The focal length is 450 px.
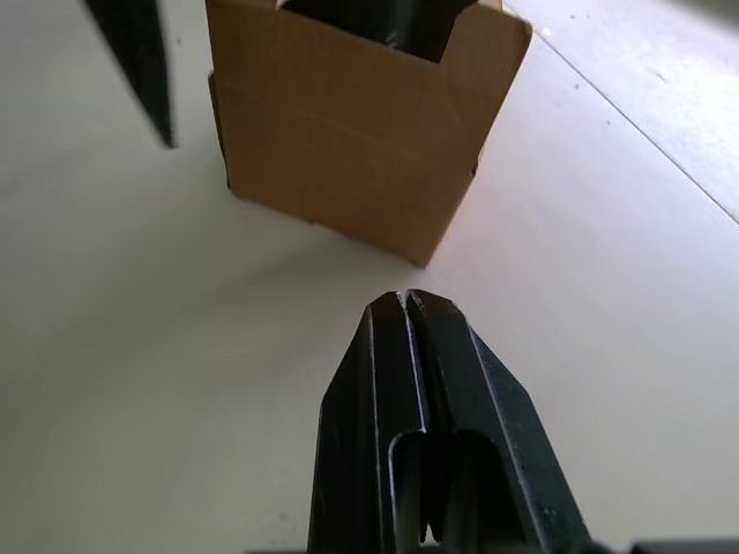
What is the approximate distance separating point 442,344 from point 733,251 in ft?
0.77

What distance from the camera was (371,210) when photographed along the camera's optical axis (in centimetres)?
18.9

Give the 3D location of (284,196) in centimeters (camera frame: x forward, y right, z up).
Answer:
(20.0, -3.7, 3.5)

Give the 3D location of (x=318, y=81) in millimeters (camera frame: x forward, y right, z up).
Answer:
(147, -16, 64)

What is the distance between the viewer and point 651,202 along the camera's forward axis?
0.24 m

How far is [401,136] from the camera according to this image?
6.14 inches

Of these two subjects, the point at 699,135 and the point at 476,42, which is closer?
the point at 476,42

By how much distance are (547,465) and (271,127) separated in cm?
14.8

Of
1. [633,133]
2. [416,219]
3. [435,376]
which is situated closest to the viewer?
[435,376]

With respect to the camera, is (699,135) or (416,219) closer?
(416,219)

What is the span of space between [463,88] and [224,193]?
4.83 inches

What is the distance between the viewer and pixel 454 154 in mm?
156

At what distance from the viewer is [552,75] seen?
0.910ft

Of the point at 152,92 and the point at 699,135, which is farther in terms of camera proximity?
the point at 699,135

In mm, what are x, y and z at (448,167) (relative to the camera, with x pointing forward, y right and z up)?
(161, 29, 39)

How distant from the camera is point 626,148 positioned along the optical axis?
25.2cm

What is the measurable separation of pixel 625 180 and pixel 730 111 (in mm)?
104

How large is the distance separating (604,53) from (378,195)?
220 mm

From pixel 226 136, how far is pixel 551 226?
15.7 cm

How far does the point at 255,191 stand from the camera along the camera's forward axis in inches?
7.95

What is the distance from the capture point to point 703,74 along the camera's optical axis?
0.29m

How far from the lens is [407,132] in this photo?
0.15 meters

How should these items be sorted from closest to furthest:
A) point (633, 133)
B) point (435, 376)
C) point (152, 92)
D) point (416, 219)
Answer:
point (435, 376)
point (152, 92)
point (416, 219)
point (633, 133)
